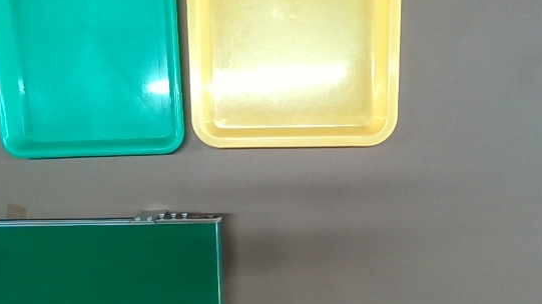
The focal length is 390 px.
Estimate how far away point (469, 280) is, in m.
0.55
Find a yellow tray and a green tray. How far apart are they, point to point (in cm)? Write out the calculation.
Yellow tray: pixel (294, 19), depth: about 50.6 cm
Green tray: pixel (80, 12), depth: about 51.4 cm
Gap in the image plane: about 28.5 cm
Depth gap = 51.4 - 50.6 = 0.8 cm
Straight-line distance = sqrt(gap in the image plane^2 + depth gap^2) = sqrt(28.5^2 + 0.8^2) = 28.5 cm
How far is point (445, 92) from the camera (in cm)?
51.2
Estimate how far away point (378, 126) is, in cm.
50.7
